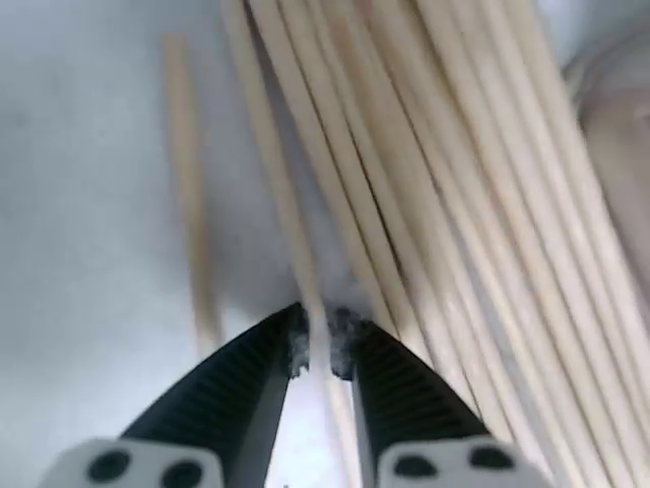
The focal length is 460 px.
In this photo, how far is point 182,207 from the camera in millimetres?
114

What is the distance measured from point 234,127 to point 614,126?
9.4 cm

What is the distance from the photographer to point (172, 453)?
0.245ft

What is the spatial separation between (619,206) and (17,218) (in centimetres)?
15.1

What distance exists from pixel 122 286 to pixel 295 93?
0.216 ft

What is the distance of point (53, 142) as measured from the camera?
0.107 m

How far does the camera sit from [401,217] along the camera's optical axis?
0.119 metres

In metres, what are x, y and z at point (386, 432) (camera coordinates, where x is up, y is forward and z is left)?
(-0.035, 0.086, -0.010)

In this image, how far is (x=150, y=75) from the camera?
0.105 m

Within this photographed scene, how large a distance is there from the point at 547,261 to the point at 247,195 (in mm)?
81

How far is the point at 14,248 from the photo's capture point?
11.4 cm

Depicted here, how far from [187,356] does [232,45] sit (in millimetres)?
81

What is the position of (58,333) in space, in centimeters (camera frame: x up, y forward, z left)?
(-2.4, 12.1, 7.3)

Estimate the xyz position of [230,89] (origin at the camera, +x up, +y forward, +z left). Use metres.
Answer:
(0.037, 0.110, 0.025)

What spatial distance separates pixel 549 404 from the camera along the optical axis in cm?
13.1

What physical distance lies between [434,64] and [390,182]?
0.096ft

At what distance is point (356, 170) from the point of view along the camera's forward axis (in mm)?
114

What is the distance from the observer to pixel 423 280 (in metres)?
0.123
